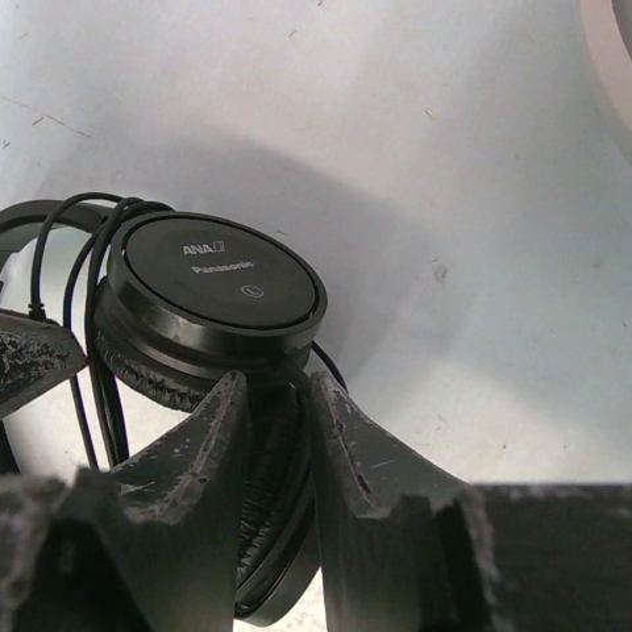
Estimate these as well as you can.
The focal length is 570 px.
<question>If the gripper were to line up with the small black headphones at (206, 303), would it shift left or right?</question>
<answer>left</answer>
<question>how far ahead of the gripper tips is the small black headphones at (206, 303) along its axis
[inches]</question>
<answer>approximately 0.8 in</answer>
